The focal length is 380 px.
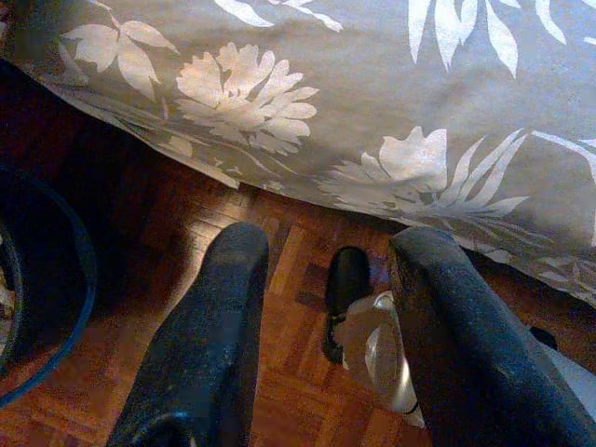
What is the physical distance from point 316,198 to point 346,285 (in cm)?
27.6

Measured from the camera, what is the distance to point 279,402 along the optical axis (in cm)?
66.3

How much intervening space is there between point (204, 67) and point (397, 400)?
0.270 m

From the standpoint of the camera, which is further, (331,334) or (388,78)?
(331,334)

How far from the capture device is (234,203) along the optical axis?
654mm

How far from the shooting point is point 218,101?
0.878 ft

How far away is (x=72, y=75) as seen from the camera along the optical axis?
0.293 metres

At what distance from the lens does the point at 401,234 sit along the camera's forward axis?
0.329ft

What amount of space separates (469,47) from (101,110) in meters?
0.325

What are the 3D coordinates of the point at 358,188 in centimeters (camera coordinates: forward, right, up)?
(31.5, 5.2, 3.0)

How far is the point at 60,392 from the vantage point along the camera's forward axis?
665 mm

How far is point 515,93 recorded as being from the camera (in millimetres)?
226

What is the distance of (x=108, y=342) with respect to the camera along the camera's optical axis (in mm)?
658

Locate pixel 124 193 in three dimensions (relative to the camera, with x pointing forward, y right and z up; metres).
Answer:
(0.660, -0.304, 0.054)

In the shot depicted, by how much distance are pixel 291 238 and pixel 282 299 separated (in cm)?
10.8

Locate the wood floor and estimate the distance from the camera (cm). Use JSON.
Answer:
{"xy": [279, 373], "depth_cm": 66.3}

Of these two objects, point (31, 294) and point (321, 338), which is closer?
point (31, 294)

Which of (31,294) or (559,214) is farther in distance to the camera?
(31,294)
